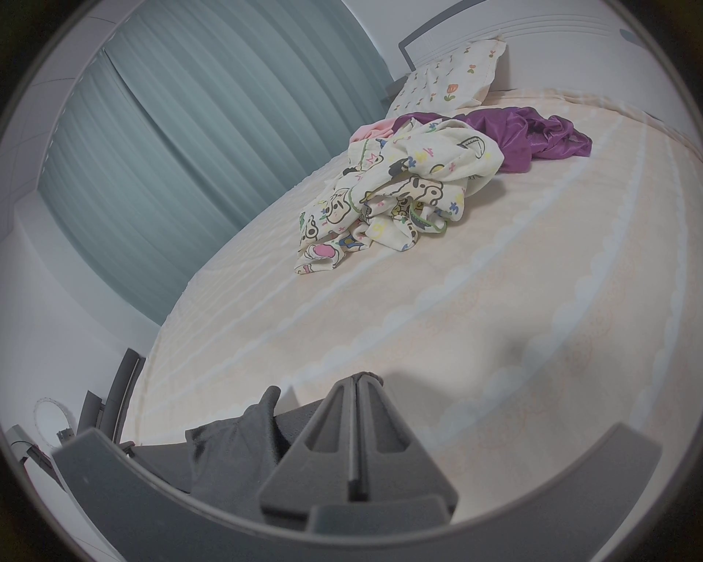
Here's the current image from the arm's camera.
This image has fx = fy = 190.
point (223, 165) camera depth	106.8 centimetres
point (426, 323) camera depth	12.7 centimetres
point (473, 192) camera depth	16.0 centimetres
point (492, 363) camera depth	8.8 centimetres
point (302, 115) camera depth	102.1 centimetres
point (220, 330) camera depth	29.9 centimetres
